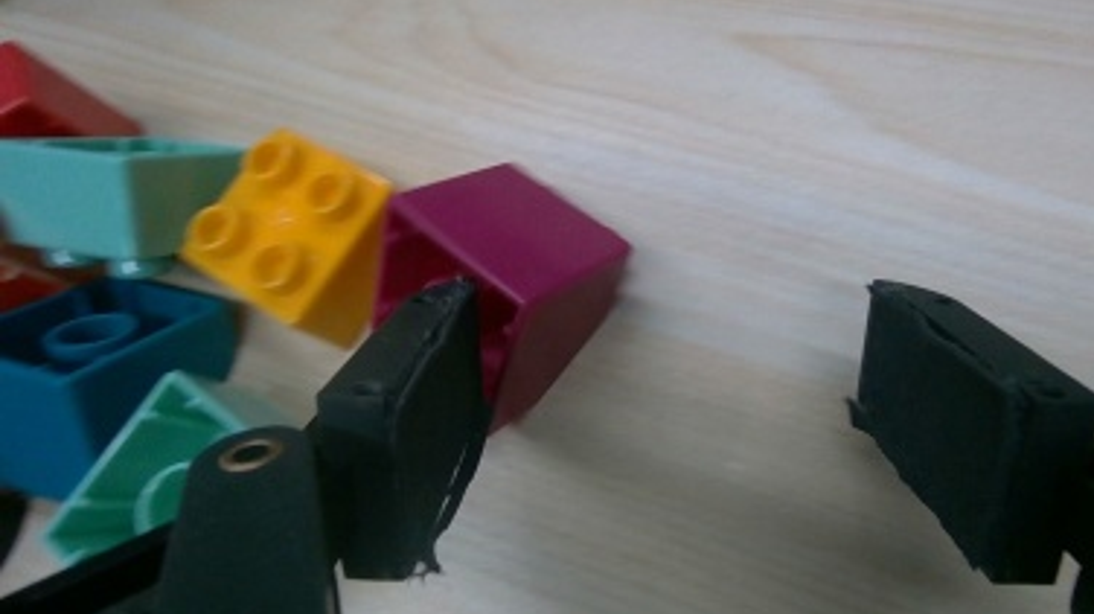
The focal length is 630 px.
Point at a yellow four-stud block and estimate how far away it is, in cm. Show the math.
Location: (292, 228)
Edge pixels: (259, 309), (340, 158)
Size in the image = √((340 - 259)² + (309 - 158)²) = 171 px
True size ≈ 3.1 cm
Depth = focal length × true size / size in the image = 630 × 3.1 / 171 = 11.4 cm
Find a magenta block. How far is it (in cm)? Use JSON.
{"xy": [510, 272], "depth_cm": 8.7}
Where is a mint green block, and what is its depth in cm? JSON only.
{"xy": [112, 193], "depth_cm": 10.9}
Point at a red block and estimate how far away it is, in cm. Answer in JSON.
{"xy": [45, 97], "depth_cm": 12.9}
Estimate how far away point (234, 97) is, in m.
0.157
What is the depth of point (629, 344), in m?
0.119
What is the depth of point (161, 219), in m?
0.115
